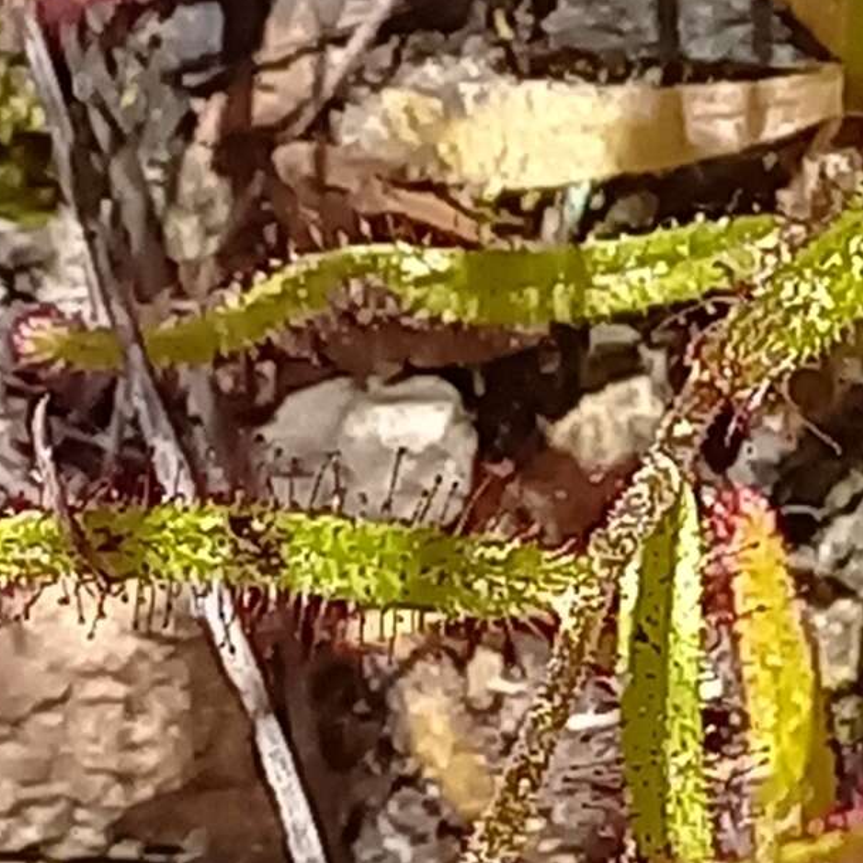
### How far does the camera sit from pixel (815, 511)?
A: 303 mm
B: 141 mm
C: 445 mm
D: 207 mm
D

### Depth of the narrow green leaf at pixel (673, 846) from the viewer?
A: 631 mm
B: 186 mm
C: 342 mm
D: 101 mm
B

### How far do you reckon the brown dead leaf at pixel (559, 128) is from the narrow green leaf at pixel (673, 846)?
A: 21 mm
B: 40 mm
B

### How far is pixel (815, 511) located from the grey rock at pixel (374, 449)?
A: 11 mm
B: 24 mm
B

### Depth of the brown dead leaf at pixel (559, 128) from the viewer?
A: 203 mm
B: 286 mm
A

